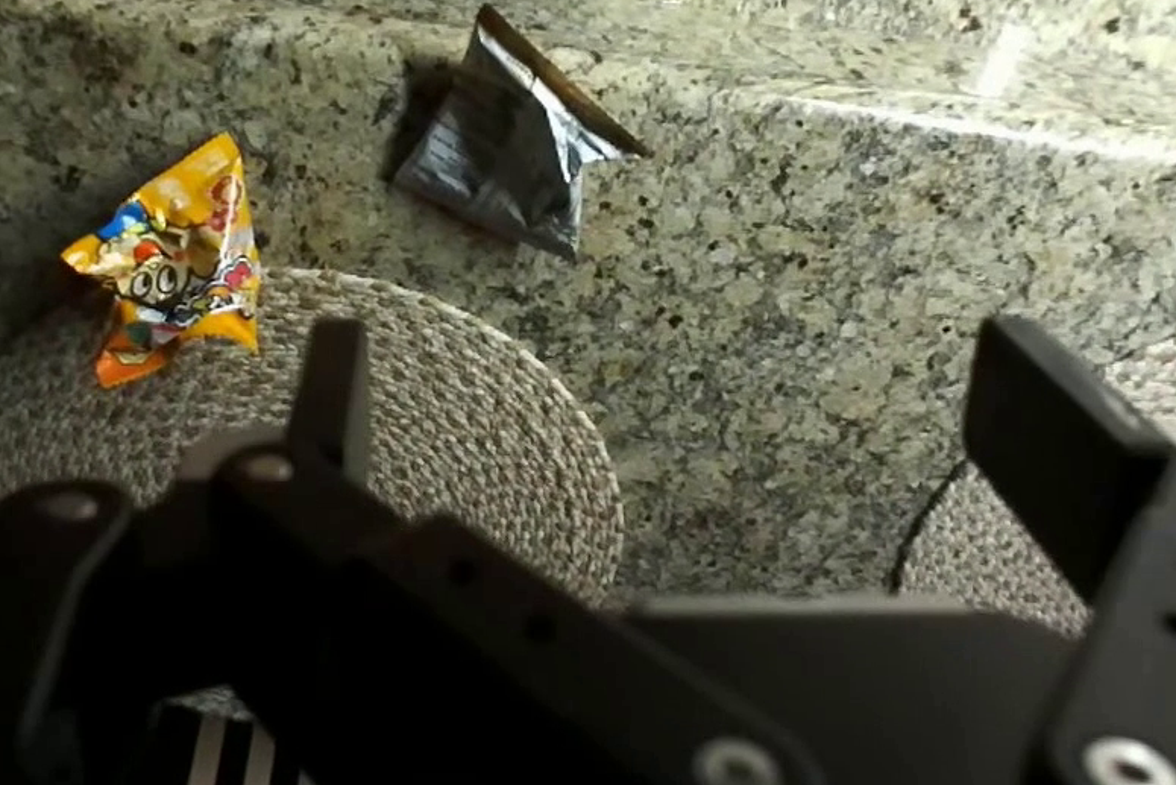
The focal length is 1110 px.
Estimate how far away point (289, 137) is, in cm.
50.3
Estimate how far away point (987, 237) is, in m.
0.534
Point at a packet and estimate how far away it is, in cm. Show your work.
Pixel: (175, 255)
Opposite edges: (96, 278), (252, 238)
Size in the image = sqrt((252 - 96)^2 + (278 - 238)^2) = 161 px
Physical size: about 7.0 cm
Depth = focal length * physical size / size in the image = 1110 * 7.0 / 161 = 48.3 cm
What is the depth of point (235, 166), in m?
0.505
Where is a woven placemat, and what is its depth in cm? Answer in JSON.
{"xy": [492, 453], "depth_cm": 61.3}
